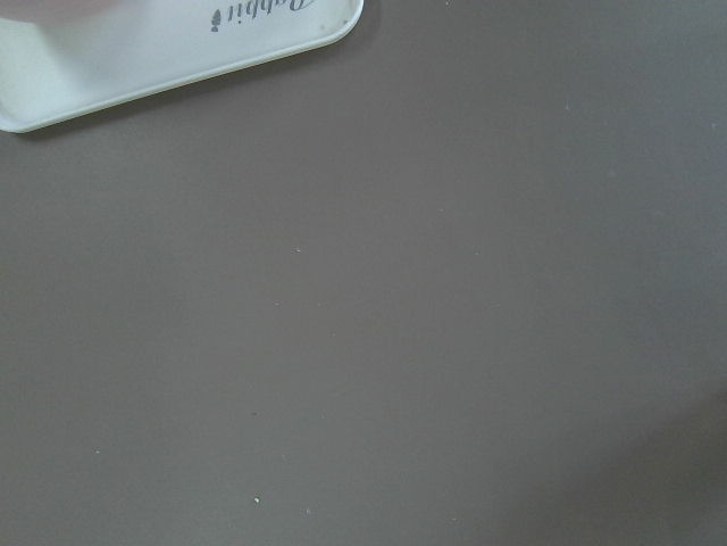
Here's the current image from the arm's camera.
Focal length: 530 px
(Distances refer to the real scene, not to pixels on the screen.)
**Question:** how far between the spot at [69, 160] and the spot at [31, 357]
**Answer:** They're about 153 mm apart.

**Question:** Tell me the distance from the viewpoint to the spot at [211, 125].
**Answer:** Somewhere near 391 mm.

**Question:** Roughly how far is the spot at [329, 381] from the spot at [637, 390] in the actual scene?
**Answer:** approx 206 mm

**Question:** I want the one farther from the camera, the spot at [69, 160] or the spot at [637, 390].
**Answer:** The spot at [69, 160] is the farther one.

**Question:** Taking 300 mm as the threshold, is the spot at [69, 519] beyond it from the camera? Reply YES or NO.
**Answer:** YES

